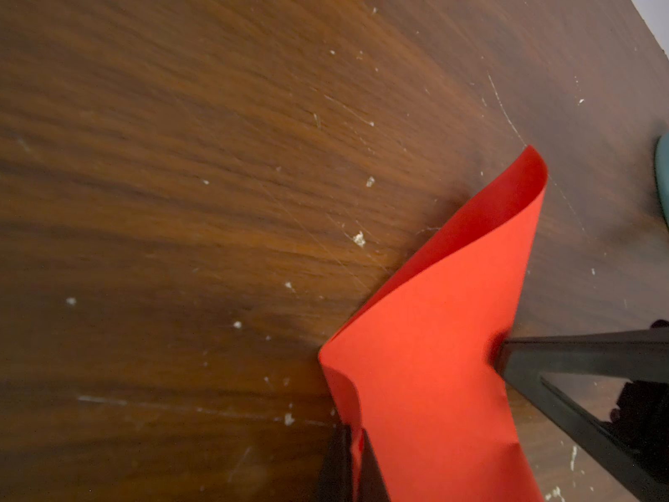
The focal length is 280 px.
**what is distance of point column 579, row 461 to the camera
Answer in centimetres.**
The depth is 15.5 centimetres.

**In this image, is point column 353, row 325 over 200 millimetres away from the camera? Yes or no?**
no

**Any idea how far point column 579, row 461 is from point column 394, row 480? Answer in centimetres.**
Close to 14.6 centimetres.

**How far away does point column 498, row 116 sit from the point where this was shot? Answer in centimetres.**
It's 17.0 centimetres away.

